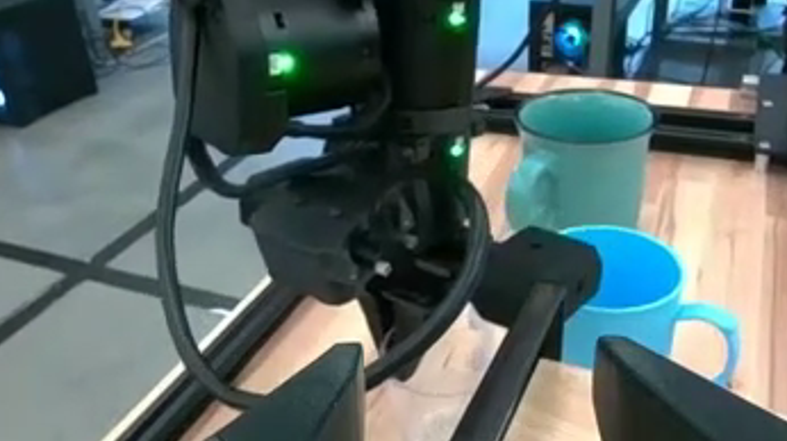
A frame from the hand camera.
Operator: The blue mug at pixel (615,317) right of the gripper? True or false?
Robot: true
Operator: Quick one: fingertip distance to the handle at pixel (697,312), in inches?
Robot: Around 12.6 inches to the handle at pixel (697,312).
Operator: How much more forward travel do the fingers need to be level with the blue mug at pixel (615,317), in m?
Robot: 0.248 meters forward.
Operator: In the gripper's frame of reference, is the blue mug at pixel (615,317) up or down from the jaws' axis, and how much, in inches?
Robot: It's 4.3 inches down.
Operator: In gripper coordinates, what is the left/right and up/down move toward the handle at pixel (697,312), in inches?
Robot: Go 5.7 inches right and 4.5 inches down.
